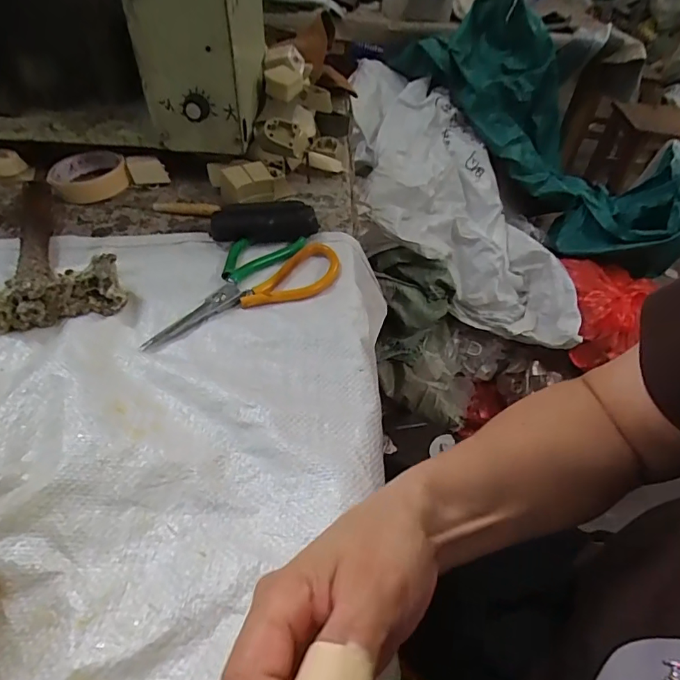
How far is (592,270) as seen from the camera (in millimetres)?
1175

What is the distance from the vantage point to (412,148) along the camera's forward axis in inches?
40.22

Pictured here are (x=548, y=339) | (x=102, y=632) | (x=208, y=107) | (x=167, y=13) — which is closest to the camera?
(x=102, y=632)

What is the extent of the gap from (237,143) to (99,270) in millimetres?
235

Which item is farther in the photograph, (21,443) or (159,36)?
(159,36)

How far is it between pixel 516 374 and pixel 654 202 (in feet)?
2.125

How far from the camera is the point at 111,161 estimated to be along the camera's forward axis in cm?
56.7

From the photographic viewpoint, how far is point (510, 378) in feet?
3.677

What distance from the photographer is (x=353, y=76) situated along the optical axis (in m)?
1.143

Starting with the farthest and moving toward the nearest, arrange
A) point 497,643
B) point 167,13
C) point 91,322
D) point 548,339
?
point 548,339, point 167,13, point 91,322, point 497,643

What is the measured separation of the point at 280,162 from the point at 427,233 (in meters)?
0.434

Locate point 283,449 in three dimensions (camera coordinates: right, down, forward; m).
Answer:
(-0.036, 0.070, 0.300)

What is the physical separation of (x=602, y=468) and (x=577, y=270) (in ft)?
3.322

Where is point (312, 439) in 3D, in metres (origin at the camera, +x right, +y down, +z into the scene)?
(-0.018, 0.066, 0.307)

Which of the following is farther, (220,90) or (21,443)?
(220,90)

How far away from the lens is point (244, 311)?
0.404 m

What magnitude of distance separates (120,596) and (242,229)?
33.1cm

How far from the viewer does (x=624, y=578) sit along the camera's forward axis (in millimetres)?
285

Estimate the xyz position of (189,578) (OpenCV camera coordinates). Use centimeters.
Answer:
(-7.9, 12.5, 24.5)

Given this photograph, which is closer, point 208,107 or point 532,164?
point 208,107

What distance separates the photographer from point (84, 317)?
1.256 ft

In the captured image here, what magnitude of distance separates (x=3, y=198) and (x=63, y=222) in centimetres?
10.0

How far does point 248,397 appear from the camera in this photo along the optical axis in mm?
326
